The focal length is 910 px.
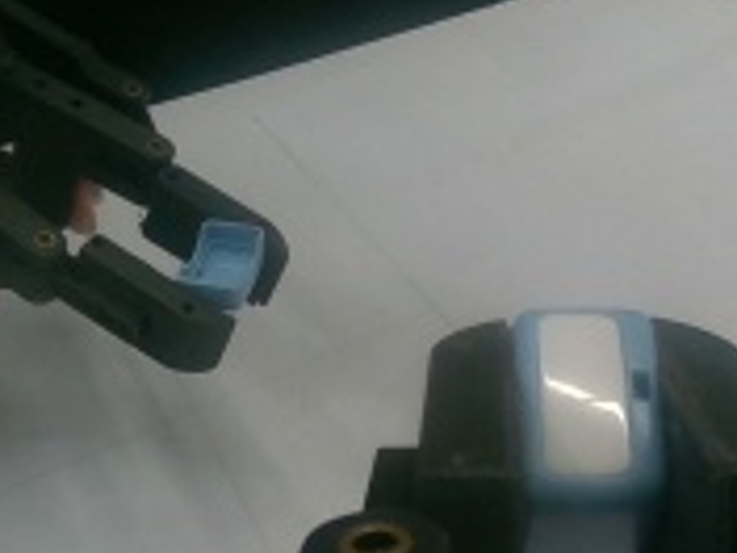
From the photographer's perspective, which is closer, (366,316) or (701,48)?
(366,316)

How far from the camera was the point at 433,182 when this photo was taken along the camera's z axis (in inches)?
16.18

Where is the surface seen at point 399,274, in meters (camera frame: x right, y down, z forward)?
(0.014, 0.000, 0.358)

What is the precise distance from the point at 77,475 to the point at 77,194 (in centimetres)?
8.9

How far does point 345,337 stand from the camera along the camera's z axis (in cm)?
33.2

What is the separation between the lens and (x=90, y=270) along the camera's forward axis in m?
0.228

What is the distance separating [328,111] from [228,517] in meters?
0.262

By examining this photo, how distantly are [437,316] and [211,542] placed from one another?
116mm

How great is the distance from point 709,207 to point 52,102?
0.246 meters

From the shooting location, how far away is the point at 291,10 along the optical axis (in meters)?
0.701

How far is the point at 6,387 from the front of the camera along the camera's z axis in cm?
34.2

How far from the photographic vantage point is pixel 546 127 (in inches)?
17.15

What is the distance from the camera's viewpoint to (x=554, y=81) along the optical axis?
475mm

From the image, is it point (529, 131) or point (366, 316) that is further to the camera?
point (529, 131)

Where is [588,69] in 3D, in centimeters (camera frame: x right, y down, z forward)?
(11.8, -11.0, 48.1)

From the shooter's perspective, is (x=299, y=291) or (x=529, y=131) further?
(x=529, y=131)

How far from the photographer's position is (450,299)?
340mm
